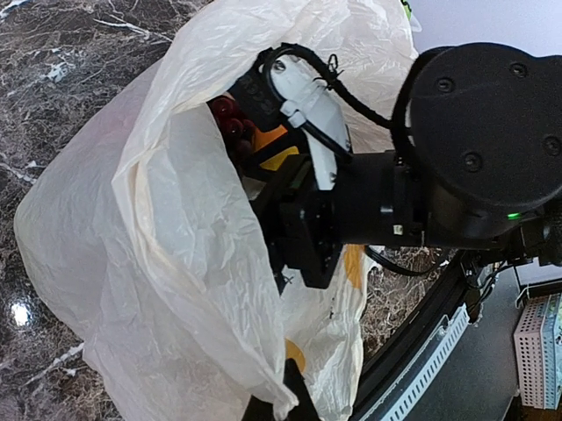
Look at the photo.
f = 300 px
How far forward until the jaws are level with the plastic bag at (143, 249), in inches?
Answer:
0.4 inches
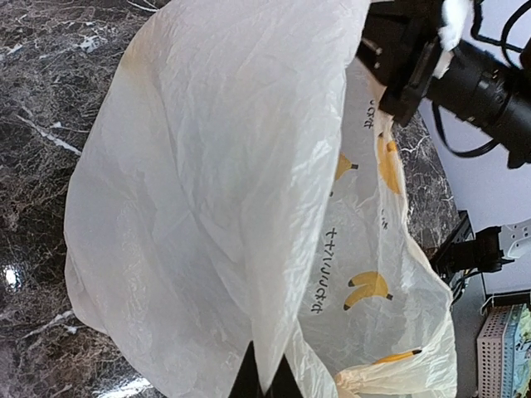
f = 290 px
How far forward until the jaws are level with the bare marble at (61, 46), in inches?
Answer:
8.6 inches
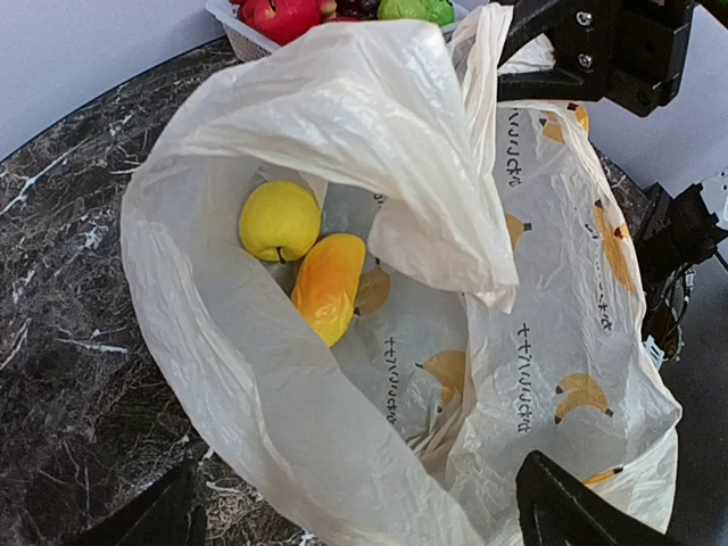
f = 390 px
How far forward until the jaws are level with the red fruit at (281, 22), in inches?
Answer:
15.2 inches
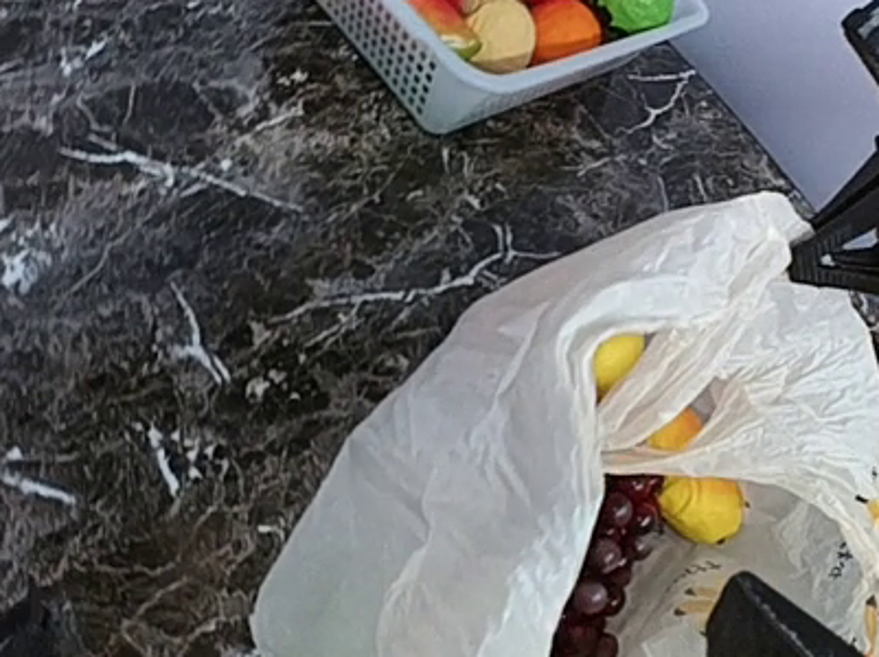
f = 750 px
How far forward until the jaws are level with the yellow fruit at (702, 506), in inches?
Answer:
9.1 inches
